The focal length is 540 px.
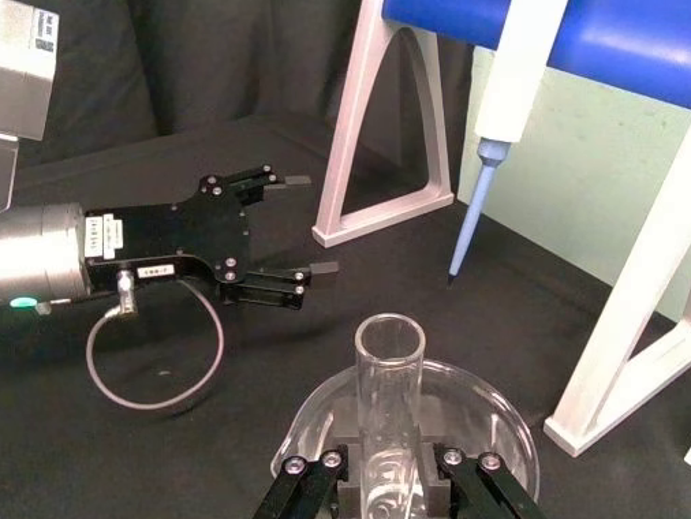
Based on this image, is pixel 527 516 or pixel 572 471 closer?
pixel 527 516

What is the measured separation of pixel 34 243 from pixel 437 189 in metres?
0.409

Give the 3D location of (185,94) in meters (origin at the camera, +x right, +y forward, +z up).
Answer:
(-0.222, 0.738, 0.228)

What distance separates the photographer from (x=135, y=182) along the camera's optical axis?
2.085ft

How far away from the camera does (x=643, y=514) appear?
0.310m

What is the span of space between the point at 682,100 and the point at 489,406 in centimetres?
19.1

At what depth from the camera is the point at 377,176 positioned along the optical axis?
25.47 inches

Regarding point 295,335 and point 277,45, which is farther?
point 277,45

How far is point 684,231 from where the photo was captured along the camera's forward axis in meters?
0.261

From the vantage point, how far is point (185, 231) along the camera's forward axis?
0.333 meters

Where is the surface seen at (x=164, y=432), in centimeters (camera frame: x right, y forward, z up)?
(-11.8, 35.2, -11.3)

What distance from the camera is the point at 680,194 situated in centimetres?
25.7

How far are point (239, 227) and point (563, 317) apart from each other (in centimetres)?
28.0

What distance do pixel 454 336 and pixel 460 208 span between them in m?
0.202

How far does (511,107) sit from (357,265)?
233mm

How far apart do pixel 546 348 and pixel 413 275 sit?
133 mm

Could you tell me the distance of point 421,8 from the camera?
0.396 m

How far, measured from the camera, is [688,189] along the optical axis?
0.832 feet

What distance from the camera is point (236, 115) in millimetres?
794

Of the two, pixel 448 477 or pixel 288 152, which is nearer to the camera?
pixel 448 477

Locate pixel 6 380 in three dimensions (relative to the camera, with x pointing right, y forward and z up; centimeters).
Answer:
(-24.2, 38.3, -8.6)

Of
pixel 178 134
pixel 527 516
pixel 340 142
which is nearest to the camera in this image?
pixel 527 516

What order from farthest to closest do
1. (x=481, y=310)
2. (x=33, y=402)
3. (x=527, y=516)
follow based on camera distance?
(x=481, y=310), (x=33, y=402), (x=527, y=516)
